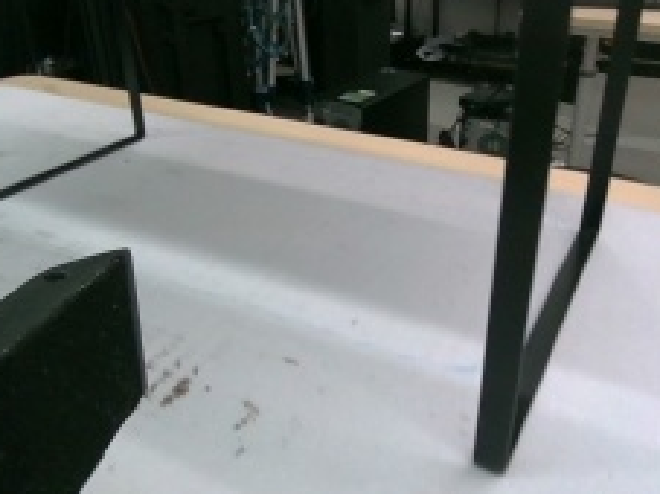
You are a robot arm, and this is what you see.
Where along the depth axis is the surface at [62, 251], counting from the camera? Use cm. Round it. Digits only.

37

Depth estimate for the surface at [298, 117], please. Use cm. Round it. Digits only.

261

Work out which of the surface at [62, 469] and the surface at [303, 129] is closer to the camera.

surface at [62, 469]

